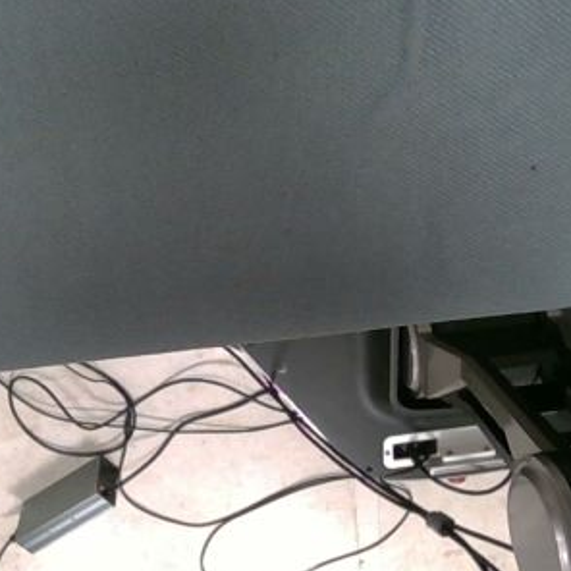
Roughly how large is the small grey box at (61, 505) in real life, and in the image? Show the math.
Physical span ≈ 21.9 cm
Opposite edges: (16, 532), (116, 474)
Span in pixels = √((116 − 16)² + (532 − 474)²) = 116 px
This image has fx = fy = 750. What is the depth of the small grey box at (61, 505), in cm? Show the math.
Depth = focal length × physical span ÷ span in pixels = 750 × 21.9 ÷ 116 = 141.6 cm
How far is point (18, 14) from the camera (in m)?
0.158
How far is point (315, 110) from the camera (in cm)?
17.4
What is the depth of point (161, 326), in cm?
20.3
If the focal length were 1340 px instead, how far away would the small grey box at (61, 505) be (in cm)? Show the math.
Depth = focal length × physical span ÷ span in pixels = 1340 × 21.9 ÷ 116 = 253.0 cm
